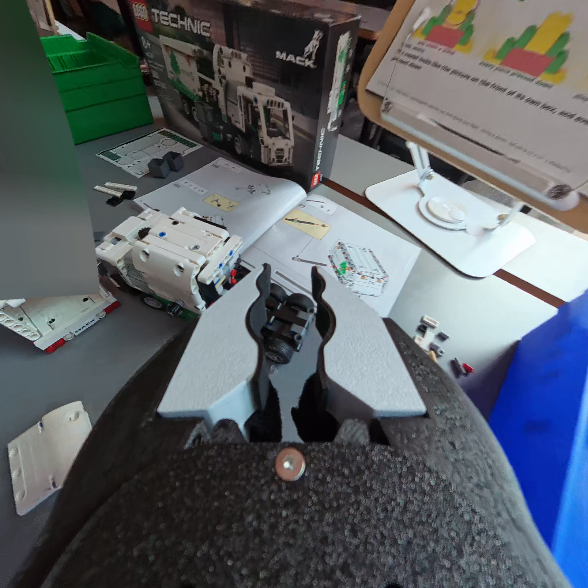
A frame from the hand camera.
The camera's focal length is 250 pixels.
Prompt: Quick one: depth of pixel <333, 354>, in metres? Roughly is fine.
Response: 0.08 metres

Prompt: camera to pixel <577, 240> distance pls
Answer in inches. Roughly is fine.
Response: 15 inches

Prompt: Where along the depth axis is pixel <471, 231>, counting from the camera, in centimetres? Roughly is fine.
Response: 37 centimetres

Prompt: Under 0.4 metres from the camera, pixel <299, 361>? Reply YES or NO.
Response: YES

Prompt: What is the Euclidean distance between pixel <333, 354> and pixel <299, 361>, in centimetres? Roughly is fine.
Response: 17 centimetres

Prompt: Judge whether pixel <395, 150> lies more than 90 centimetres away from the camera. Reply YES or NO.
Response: YES

